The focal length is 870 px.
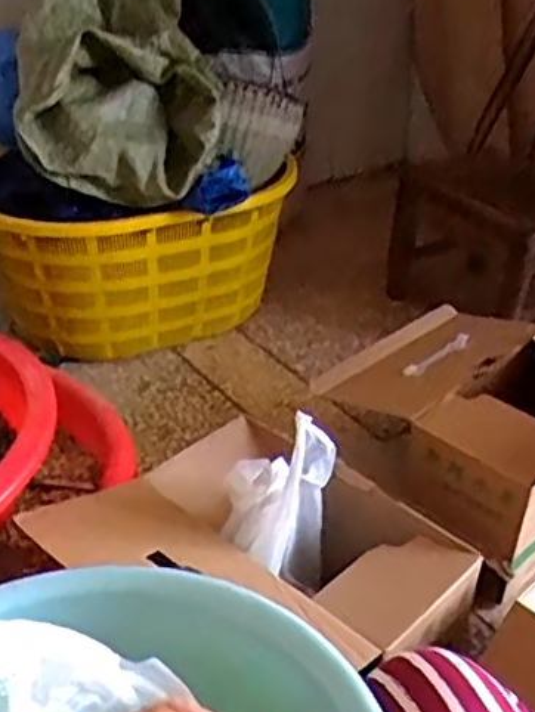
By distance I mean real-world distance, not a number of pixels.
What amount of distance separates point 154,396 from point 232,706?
112.3 centimetres

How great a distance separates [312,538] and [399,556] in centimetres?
11.2

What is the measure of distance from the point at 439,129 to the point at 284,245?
86.8cm

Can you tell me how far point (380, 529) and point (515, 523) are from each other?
0.220 meters

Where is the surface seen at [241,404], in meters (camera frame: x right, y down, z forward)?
(-0.050, 0.093, 1.667)

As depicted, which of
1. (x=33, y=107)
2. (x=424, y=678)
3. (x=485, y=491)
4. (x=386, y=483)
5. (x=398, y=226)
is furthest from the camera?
(x=398, y=226)

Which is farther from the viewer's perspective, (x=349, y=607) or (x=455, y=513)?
(x=455, y=513)

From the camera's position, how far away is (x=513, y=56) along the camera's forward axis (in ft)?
6.375

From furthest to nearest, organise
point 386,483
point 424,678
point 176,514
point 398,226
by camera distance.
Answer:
point 398,226, point 386,483, point 176,514, point 424,678

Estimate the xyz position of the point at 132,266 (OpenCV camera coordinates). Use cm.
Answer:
(-25.4, -16.7, 162.8)

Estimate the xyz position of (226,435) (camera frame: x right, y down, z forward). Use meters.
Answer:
(-0.054, 0.105, 1.149)

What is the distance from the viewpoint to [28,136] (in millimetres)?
1446

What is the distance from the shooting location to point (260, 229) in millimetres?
1808

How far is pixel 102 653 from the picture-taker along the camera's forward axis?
572 mm

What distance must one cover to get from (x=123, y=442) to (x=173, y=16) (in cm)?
90.7

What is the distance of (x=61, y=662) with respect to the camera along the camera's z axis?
53.0 cm

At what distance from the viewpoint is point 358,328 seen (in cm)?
185.9

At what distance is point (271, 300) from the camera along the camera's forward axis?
79.18 inches

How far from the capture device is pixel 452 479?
1.195 metres

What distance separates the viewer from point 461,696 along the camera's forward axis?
1.740 ft

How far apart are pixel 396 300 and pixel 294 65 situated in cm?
60.7

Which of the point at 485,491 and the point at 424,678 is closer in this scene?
the point at 424,678

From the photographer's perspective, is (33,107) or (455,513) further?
(33,107)
